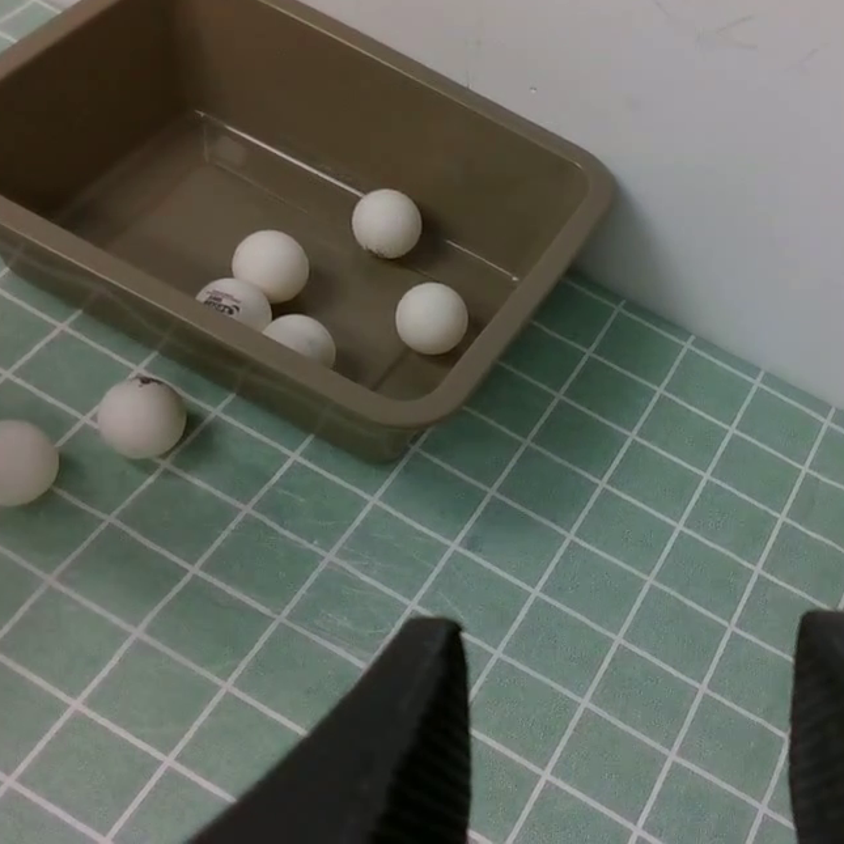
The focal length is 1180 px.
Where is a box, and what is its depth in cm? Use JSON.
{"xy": [194, 119], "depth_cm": 73.5}
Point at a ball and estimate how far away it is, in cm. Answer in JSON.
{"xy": [8, 453], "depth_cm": 53.4}
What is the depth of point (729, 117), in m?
0.62
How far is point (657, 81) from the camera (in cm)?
62.1
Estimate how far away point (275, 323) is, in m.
0.61
